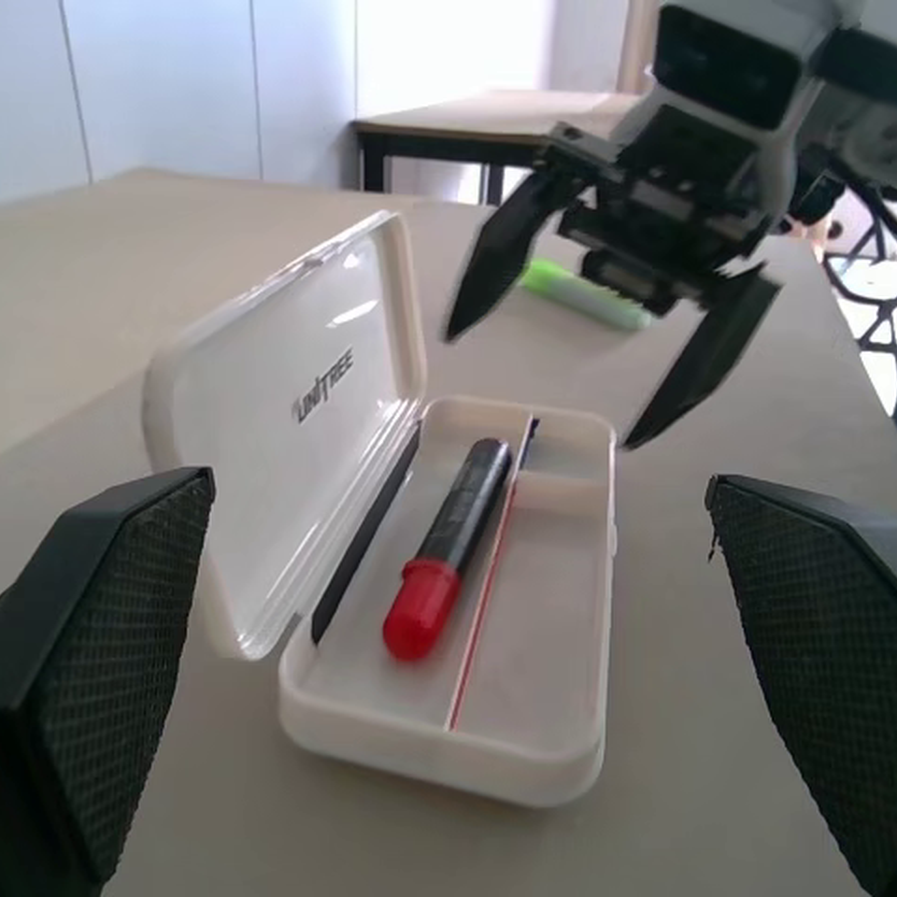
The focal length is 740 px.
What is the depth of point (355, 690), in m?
0.222
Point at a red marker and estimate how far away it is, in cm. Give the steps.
Location: (432, 587)
Edges: (425, 540), (470, 558)
Size in pixels = sqrt((470 - 425)**2 + (558 - 540)**2) = 48 px
True size ~ 1.7 cm
Depth = focal length * true size / size in pixels = 740 * 1.7 / 48 = 26.2 cm
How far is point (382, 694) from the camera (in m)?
0.221
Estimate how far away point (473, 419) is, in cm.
36.4
